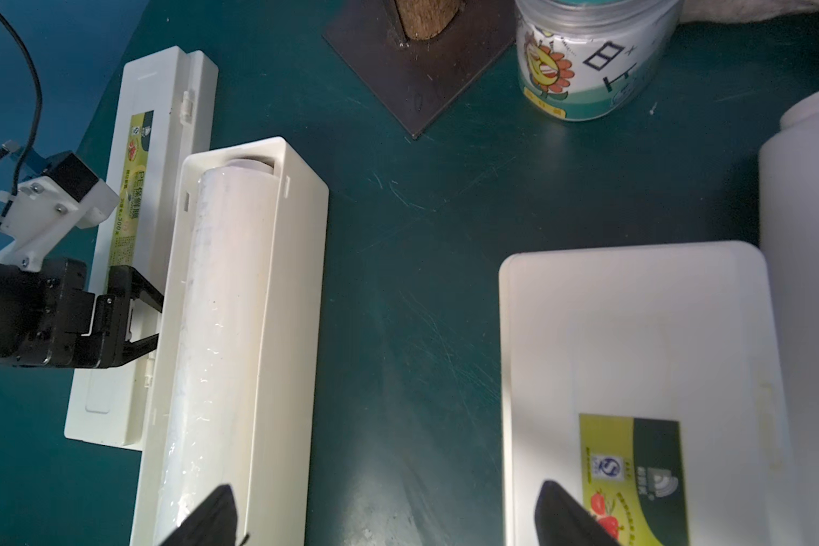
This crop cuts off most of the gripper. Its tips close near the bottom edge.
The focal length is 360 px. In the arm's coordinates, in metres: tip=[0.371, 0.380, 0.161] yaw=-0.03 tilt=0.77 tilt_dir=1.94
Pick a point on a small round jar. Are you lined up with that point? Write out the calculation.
Small round jar: at (588, 55)
Going straight down, the gripper lands at: (460, 447)
Gap right in the image ~ 0.081 m
Gap up in the image ~ 0.189 m
Image right, in the arm's axes = (cos(yaw), sin(yaw)) = (cos(-0.03), sin(-0.03)) = (1.000, -0.030)
Image up, in the arm's axes = (-sin(yaw), cos(yaw)) = (0.030, 1.000)
Move = gap right * image right + gap up * image up = 0.081 * (1.000, -0.030) + 0.189 * (0.030, 1.000) = (0.087, 0.187) m
New position = tip + move = (0.371, 0.380) + (0.087, 0.187) = (0.458, 0.567) m
Distance to move = sqrt(0.087**2 + 0.187**2) = 0.206 m
Lined up (within 0.02 m)? 0.206 >= 0.02, so no
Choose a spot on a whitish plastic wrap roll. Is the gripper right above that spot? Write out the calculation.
Whitish plastic wrap roll: at (219, 336)
Going straight down, the gripper lands at: (460, 447)
Gap right in the image ~ -0.130 m
Gap up in the image ~ 0.060 m
Image right, in the arm's axes = (cos(yaw), sin(yaw)) = (cos(-0.03), sin(-0.03)) = (1.000, -0.030)
Image up, in the arm's axes = (-sin(yaw), cos(yaw)) = (0.030, 1.000)
Move = gap right * image right + gap up * image up = -0.130 * (1.000, -0.030) + 0.060 * (0.030, 1.000) = (-0.128, 0.064) m
New position = tip + move = (0.371, 0.380) + (-0.128, 0.064) = (0.243, 0.444) m
Distance to move = sqrt((-0.128)**2 + 0.064**2) = 0.143 m
Lined up (within 0.02 m)? 0.143 >= 0.02, so no
